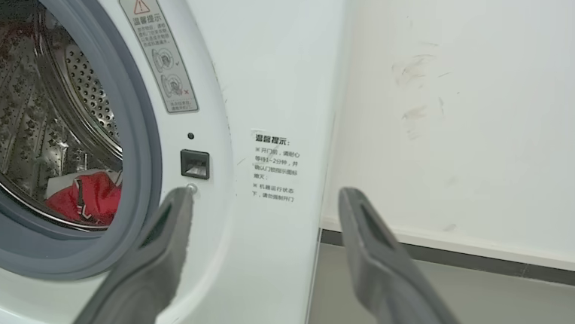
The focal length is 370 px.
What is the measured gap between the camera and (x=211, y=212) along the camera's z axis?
0.967ft

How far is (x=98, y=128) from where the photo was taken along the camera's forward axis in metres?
0.742

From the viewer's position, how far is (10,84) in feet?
1.998

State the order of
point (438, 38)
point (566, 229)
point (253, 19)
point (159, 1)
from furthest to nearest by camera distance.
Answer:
1. point (566, 229)
2. point (438, 38)
3. point (159, 1)
4. point (253, 19)

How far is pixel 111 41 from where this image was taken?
0.833 feet

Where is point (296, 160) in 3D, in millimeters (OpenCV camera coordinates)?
(5, -1, 245)

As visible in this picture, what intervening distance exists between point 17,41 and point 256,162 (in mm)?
620

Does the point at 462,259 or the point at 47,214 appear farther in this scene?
the point at 462,259

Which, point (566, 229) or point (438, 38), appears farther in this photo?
point (566, 229)

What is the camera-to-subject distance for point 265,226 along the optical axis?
10.64 inches

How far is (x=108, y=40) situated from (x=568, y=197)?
3.083ft

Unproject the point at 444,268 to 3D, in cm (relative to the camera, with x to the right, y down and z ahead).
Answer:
(38.7, 26.3, 93.6)

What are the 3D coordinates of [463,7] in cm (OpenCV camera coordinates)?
(33.0, -28.9, 72.9)

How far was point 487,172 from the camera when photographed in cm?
84.0

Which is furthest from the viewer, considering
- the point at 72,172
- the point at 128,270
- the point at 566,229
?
the point at 566,229

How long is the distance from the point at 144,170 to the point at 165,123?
0.047m

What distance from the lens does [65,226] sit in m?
0.453

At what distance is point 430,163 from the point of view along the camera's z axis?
0.859m

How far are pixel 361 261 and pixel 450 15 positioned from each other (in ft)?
2.540

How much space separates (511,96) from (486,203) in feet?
0.798

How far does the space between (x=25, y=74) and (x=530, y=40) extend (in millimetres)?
936

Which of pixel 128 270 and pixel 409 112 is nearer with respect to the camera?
pixel 128 270

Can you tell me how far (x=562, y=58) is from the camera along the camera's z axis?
0.729m
